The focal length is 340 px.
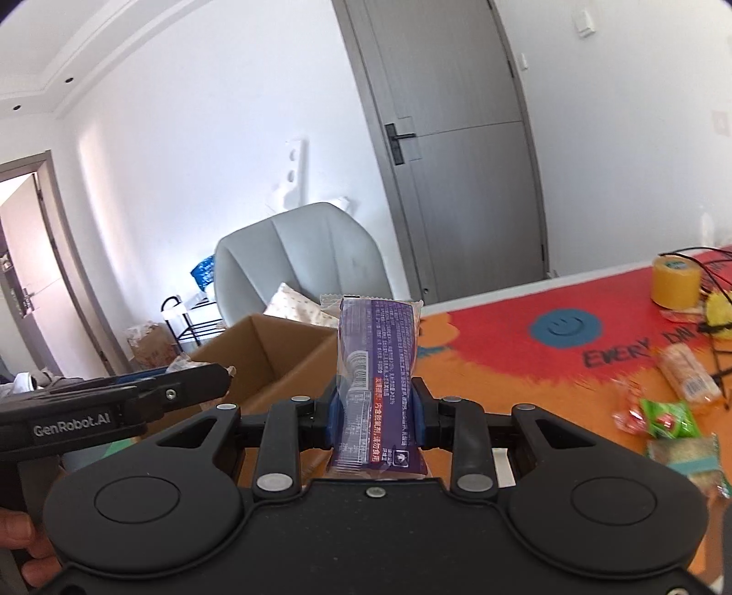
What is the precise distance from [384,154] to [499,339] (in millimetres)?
1572

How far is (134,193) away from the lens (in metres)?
1.881

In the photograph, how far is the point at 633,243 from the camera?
93.4 cm

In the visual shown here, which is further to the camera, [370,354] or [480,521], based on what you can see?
[370,354]

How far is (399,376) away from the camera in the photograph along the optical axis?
0.125 meters

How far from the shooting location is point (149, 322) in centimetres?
228.4

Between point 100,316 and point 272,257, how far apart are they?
2262 mm

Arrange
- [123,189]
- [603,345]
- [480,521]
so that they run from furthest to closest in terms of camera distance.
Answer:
[123,189] > [603,345] > [480,521]

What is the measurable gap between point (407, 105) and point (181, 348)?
7.221 ft

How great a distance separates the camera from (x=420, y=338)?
0.458 metres

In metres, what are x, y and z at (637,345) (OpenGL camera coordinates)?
(0.297, -0.049, -0.306)

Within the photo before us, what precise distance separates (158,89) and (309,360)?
7.751ft

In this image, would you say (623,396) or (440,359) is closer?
(623,396)

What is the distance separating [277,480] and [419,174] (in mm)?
1868

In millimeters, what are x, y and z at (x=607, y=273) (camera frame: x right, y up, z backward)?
(379, 47, -468)

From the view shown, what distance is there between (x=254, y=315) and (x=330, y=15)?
74.30 inches

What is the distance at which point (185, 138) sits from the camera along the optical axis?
1.720 metres

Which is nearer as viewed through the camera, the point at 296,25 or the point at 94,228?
the point at 296,25

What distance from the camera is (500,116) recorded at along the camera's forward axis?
1583 millimetres

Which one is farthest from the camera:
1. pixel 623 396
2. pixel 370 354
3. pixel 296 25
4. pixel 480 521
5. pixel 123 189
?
pixel 123 189

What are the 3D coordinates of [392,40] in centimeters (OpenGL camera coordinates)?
(8.7, 140.2, -144.7)

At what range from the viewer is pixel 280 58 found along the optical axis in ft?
4.955

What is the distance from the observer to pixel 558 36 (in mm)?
898
